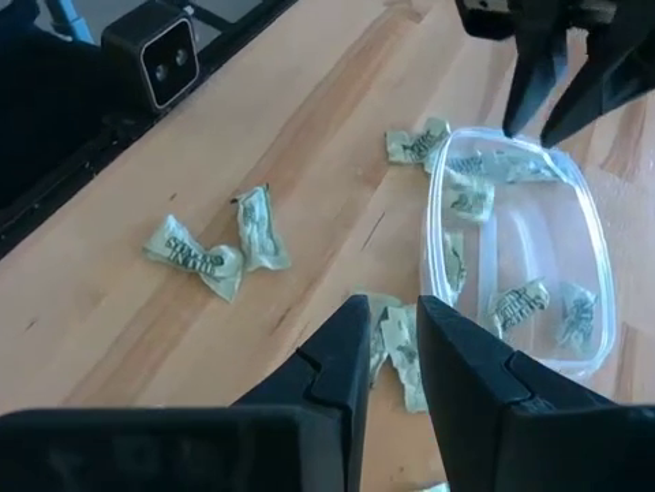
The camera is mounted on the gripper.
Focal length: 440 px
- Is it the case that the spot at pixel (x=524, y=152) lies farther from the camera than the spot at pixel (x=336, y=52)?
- No.
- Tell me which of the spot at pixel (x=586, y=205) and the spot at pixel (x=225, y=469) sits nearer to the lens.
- The spot at pixel (x=225, y=469).
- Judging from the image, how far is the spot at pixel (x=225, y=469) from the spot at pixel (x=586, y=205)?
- 0.269m.
